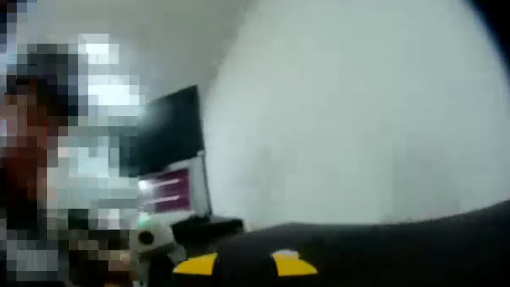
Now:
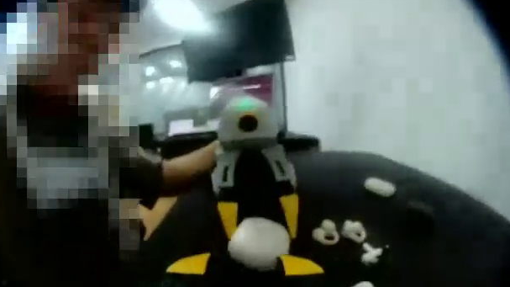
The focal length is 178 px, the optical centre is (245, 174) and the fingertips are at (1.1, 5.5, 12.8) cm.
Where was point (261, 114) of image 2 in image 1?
[157, 228]
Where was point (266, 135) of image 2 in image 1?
[164, 244]
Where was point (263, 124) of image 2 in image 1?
[159, 238]
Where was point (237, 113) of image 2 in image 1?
[138, 228]
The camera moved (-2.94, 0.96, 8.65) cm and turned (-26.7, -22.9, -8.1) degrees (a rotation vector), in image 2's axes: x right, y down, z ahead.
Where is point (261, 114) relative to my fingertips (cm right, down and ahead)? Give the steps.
Match in image 1: (157, 228)
Lens distortion: too large to triangulate
Depth ~ 20.3 cm
Right of the camera ~ 2.0 cm
Down from the camera ~ -7.2 cm
Offset = (right, down, depth) - fingertips = (2.0, -7.2, 20.3) - (1.1, 5.5, 12.8) = (0.9, -12.7, 7.5) cm
Would the fingertips close on that exact spot? no
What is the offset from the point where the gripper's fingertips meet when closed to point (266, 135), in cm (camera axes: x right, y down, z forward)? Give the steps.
Match in image 1: (164, 244)
Lens distortion: too large to triangulate
Depth ~ 22.3 cm
Right of the camera ~ 2.8 cm
Down from the camera ~ -5.0 cm
Offset = (right, down, depth) - fingertips = (2.8, -5.0, 22.3) - (1.1, 5.5, 12.8) = (1.7, -10.5, 9.5) cm
Would the fingertips close on that exact spot? no
